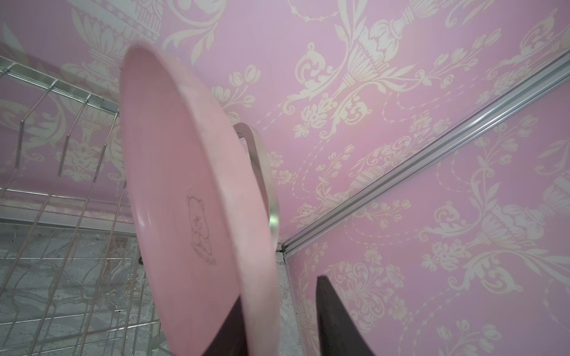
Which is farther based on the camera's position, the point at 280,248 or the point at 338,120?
the point at 280,248

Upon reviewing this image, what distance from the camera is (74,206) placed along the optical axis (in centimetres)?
38.0

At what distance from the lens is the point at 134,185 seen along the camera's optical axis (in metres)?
0.179

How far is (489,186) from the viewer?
16.62 inches

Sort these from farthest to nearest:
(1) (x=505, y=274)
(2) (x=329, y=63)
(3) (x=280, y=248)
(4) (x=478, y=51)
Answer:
(3) (x=280, y=248), (1) (x=505, y=274), (4) (x=478, y=51), (2) (x=329, y=63)

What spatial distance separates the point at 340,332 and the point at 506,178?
1.823 feet

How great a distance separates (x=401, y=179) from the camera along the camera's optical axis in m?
0.536

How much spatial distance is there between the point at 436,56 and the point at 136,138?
16.92 inches

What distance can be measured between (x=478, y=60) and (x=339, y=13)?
11.18 inches

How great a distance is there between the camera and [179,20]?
226mm

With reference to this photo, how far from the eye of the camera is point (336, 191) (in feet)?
1.863

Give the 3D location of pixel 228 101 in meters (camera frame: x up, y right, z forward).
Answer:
(0.104, -0.089, 0.306)

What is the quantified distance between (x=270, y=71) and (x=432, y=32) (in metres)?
0.249

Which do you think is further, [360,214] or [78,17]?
[360,214]

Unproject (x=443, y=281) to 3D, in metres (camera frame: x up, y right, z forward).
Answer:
(-0.220, 0.340, 0.433)

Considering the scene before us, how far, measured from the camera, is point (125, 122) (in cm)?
15.0

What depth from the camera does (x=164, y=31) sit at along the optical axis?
0.230 m

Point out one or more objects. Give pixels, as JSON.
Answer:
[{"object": "pink plate", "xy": [184, 200]}]
